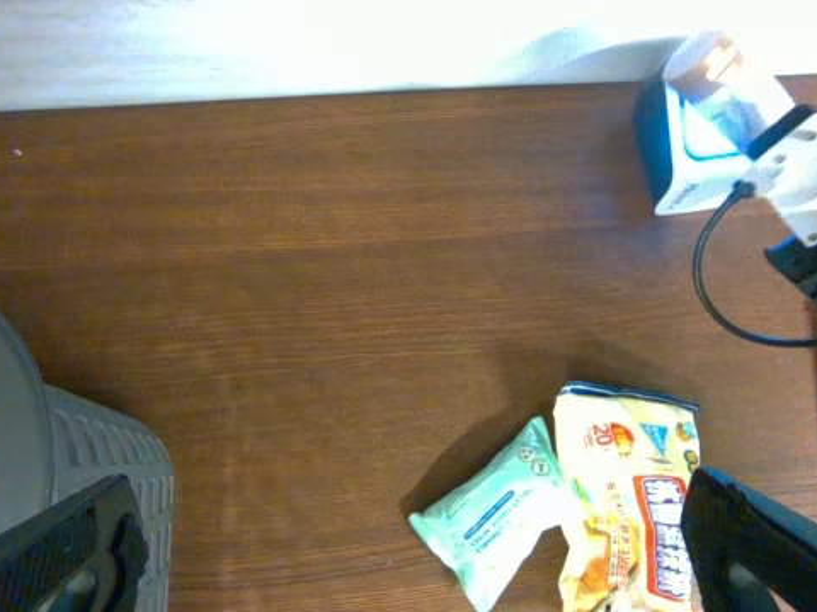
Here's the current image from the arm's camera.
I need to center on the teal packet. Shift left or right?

right

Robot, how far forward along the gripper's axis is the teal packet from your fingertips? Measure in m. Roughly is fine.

roughly 0.23 meters

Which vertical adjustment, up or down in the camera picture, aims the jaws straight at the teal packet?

down

